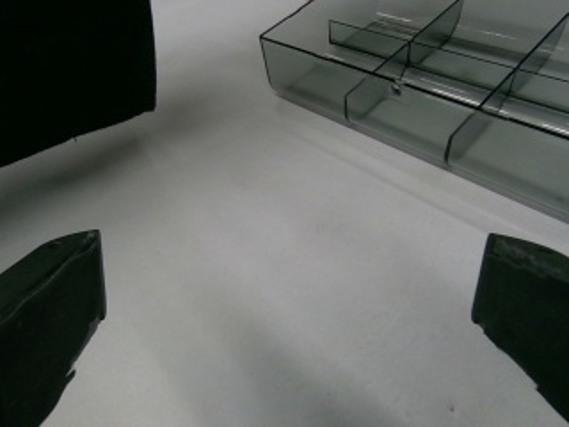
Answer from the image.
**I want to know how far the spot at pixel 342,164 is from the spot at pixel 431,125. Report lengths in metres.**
It's about 0.048 metres.

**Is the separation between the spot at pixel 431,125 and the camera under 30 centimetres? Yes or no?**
Yes

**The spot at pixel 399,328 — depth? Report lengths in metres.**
0.161 metres, roughly.

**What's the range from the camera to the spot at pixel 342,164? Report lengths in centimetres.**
Maybe 21.7 centimetres.

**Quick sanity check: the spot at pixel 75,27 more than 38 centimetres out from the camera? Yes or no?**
No

